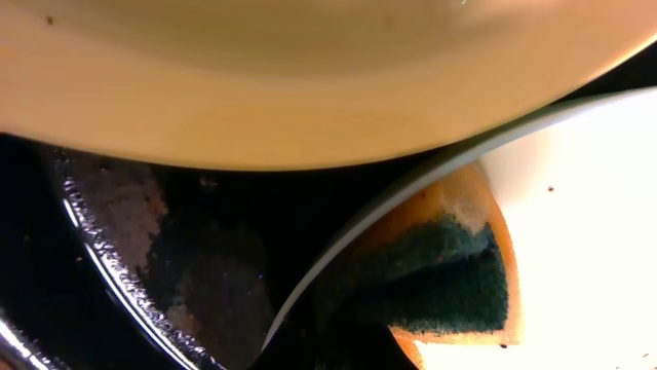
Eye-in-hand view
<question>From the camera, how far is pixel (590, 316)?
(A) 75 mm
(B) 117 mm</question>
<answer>B</answer>
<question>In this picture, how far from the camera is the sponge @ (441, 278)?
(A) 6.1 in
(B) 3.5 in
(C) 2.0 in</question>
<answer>B</answer>
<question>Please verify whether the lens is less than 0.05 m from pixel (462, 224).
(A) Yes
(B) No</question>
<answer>B</answer>
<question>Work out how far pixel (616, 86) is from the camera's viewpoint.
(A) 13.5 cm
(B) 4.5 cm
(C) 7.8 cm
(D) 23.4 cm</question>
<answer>C</answer>
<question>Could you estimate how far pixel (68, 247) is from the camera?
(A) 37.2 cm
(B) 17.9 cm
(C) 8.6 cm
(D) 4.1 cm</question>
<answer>C</answer>
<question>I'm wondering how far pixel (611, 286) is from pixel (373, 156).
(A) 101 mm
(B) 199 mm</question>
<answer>A</answer>
